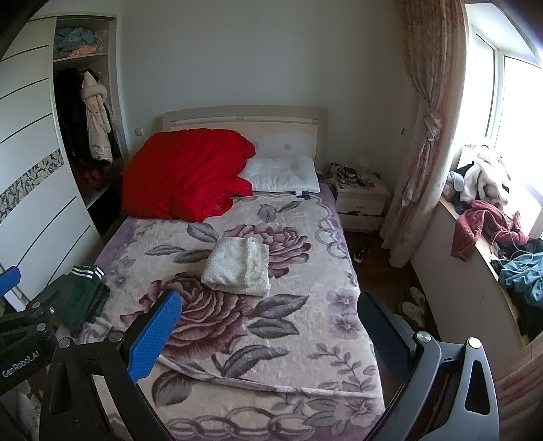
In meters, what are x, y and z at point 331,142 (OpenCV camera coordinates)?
(0.551, -0.714, 1.792)

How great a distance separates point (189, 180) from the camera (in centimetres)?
126.5

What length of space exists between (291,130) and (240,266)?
1.286 m

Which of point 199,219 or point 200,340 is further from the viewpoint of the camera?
point 199,219

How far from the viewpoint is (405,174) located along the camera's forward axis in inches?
56.76

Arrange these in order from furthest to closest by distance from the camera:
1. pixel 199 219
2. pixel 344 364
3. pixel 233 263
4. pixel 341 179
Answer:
pixel 341 179
pixel 199 219
pixel 233 263
pixel 344 364

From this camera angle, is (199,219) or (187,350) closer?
(187,350)

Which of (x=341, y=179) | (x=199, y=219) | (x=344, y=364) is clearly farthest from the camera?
(x=341, y=179)

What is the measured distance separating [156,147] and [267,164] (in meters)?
0.913

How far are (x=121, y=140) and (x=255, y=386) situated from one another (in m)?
2.559

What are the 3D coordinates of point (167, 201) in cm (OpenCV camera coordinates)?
(-66.4, -12.9, 123.9)

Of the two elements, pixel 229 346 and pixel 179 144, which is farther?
pixel 179 144

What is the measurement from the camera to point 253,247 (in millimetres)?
943

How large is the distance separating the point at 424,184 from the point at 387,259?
778 millimetres

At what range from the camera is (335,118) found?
5.423ft

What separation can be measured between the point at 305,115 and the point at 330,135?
0.981 feet

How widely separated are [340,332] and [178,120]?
2.011 m

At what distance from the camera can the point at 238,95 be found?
5.217 feet

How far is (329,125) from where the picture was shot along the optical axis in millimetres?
1697

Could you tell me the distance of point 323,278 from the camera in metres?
0.936

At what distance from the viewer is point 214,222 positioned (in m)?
1.262

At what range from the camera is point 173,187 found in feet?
4.122

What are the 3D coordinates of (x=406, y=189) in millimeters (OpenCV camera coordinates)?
(1029, -251, 1369)
